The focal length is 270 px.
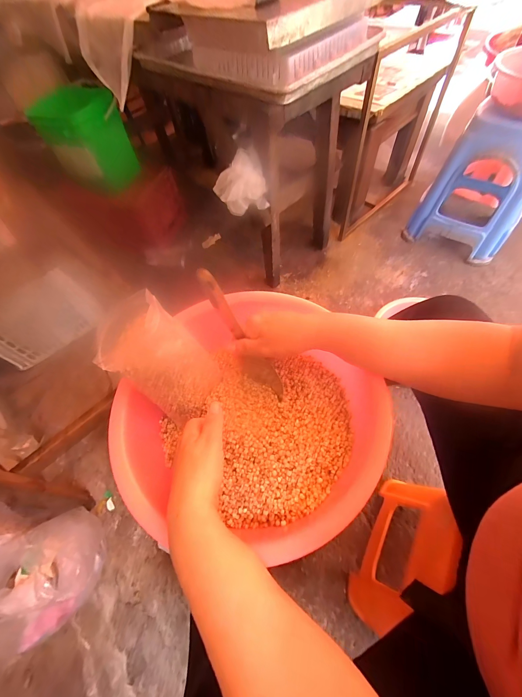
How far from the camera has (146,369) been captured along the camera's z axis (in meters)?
0.302

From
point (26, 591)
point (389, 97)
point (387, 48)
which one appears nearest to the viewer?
point (26, 591)

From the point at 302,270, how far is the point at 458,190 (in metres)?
0.824

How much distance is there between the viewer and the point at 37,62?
1.302m

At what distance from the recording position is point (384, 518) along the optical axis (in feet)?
1.979

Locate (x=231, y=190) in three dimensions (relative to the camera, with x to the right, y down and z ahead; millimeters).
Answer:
(-82, -433, 746)

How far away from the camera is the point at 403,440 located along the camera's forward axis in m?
0.745

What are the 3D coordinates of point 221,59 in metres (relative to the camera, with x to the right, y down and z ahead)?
(-0.099, -0.720, 0.676)

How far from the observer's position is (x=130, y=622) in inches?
23.59

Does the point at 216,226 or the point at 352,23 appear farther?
the point at 216,226

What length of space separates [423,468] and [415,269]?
29.78 inches

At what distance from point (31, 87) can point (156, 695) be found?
2.450 meters

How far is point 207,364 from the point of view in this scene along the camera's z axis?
37.6 centimetres

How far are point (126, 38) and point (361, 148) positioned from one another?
0.808 meters

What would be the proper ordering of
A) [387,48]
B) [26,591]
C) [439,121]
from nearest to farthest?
1. [26,591]
2. [387,48]
3. [439,121]

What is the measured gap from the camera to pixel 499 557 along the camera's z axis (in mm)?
271

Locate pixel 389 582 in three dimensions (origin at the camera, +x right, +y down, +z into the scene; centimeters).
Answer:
(29.2, 53.1, 61.7)

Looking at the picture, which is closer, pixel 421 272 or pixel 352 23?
pixel 352 23

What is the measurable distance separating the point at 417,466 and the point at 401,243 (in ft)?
2.940

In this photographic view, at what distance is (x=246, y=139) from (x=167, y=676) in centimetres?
120.8

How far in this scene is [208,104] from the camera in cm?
70.0

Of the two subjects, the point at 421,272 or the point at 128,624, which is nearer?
the point at 128,624

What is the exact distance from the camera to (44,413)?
2.925 feet
